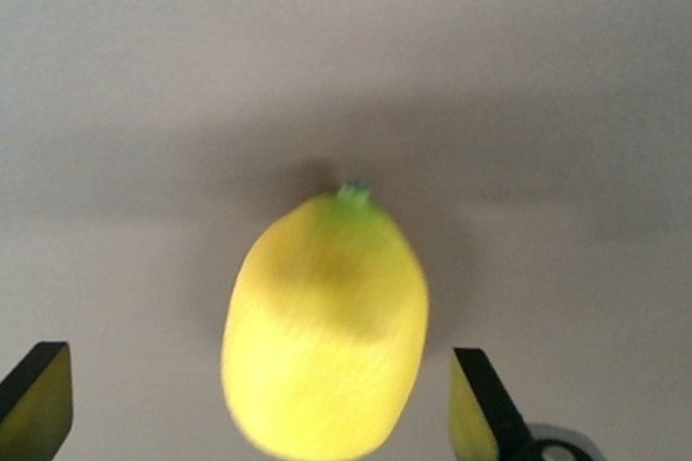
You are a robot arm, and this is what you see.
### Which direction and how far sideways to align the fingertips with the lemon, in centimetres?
1.7 centimeters to the right

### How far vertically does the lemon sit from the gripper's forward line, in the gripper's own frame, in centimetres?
0.6 centimeters up

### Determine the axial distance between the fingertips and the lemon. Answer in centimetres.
1.5 centimeters

